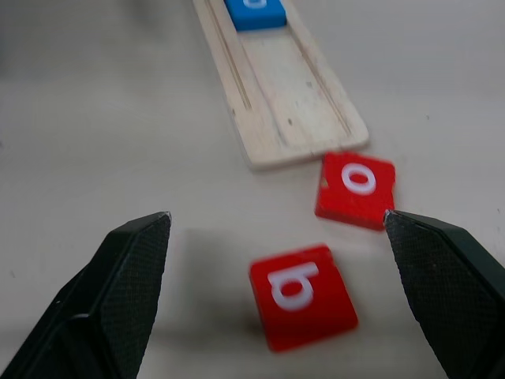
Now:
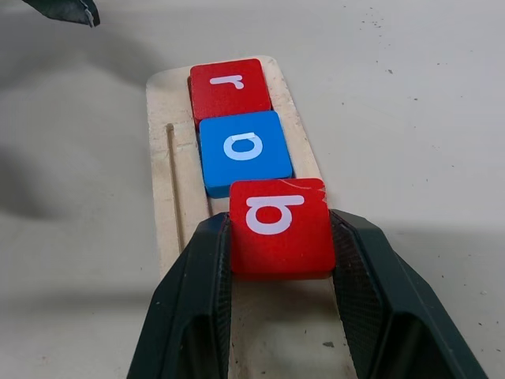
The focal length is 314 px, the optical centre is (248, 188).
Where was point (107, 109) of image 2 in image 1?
out of view
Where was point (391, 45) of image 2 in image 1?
out of view
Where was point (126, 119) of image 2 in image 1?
out of view
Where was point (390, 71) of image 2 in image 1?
out of view
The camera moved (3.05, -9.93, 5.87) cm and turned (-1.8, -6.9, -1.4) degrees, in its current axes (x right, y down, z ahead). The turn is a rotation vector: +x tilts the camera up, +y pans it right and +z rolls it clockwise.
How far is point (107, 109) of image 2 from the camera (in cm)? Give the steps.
Same point in image 1: out of view, so can't triangulate
Estimated depth: about 13.5 cm
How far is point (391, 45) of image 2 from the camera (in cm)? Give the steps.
Same point in image 1: out of view, so can't triangulate
Estimated depth: about 15.0 cm
